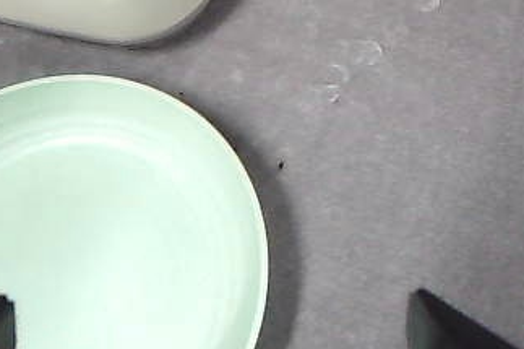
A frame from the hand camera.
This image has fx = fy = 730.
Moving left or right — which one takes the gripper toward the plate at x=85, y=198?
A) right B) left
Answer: B
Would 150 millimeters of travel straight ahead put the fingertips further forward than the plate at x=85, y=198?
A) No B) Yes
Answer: A
